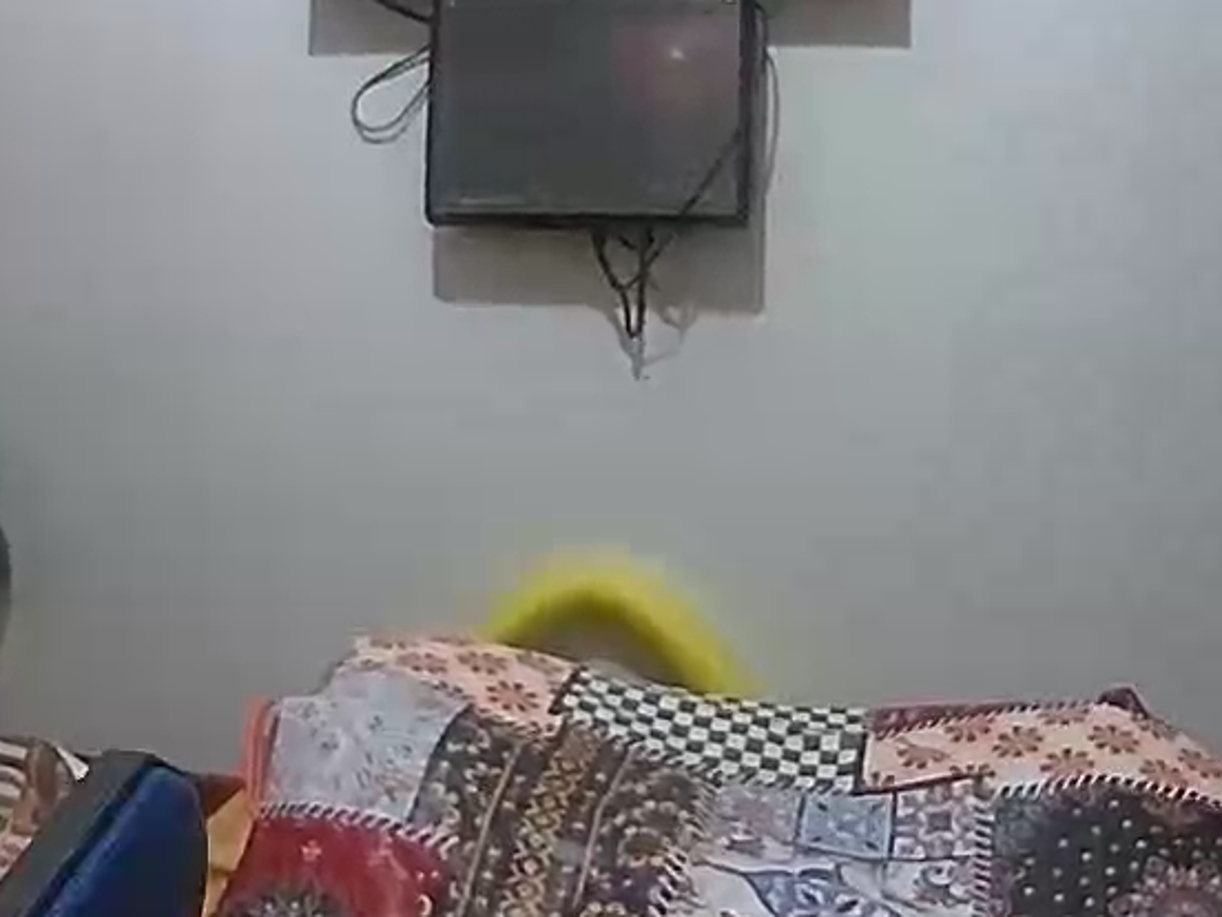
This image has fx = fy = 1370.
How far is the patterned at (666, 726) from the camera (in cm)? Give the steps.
Real size ≈ 23.8 cm
Edge pixels: (558, 708), (861, 760)
Size in the image = √((861 - 558)² + (760 - 708)²) = 307 px
Depth = focal length · real size / size in the image = 1370 · 23.8 / 307 = 106.2 cm
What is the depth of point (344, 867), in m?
0.82
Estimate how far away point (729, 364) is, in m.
1.68
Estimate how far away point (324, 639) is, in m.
1.77
